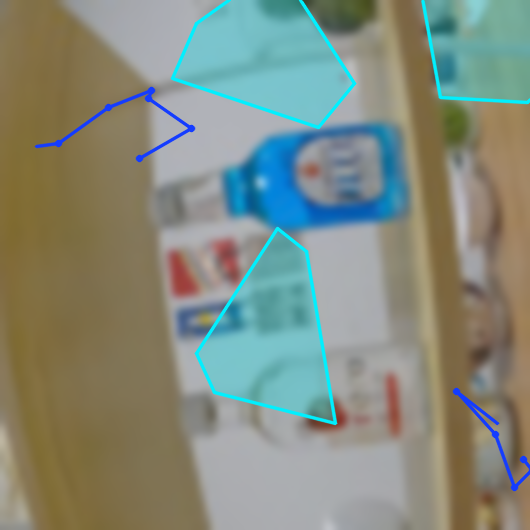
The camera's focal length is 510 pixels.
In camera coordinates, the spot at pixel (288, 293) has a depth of 199.4 cm.
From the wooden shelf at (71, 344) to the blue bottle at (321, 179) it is 13.9 cm.
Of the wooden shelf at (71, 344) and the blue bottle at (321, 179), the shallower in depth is the blue bottle.
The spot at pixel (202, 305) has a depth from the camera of 205.7 cm.
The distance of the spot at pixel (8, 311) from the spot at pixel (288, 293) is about 182.4 cm.
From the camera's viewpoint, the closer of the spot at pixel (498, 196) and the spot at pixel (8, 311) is the spot at pixel (8, 311).
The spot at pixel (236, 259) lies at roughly 204.3 cm from the camera.
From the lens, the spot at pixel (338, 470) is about 191.4 cm away.
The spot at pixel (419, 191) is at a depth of 15.7 cm.
